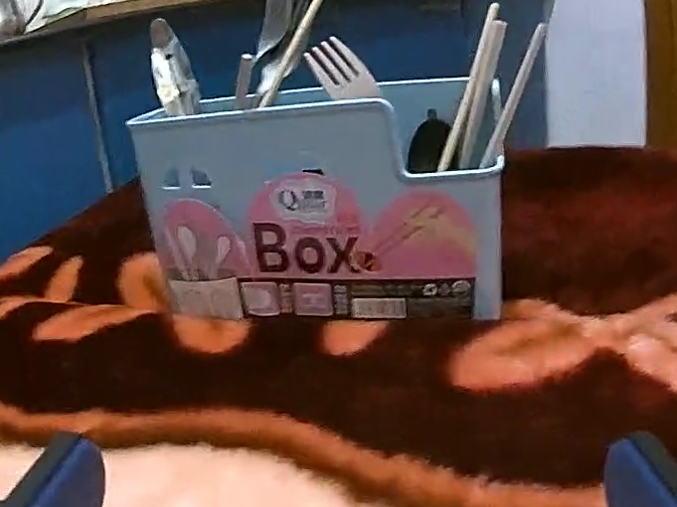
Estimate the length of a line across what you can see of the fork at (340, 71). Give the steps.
Real span ≈ 3.2 cm
Opposite edges: (321, 42), (358, 98)
Span in pixels = √((358 − 321)² + (98 − 42)²) = 67 px
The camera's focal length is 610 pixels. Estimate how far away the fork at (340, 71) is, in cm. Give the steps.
Depth = focal length × real span / span in pixels = 610 × 3.2 / 67 = 29.1 cm
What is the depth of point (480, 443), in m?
0.21
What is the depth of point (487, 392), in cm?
23.6
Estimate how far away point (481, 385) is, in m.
0.24
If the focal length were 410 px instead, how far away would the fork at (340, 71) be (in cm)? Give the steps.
Depth = focal length × real span / span in pixels = 410 × 3.2 / 67 = 19.6 cm
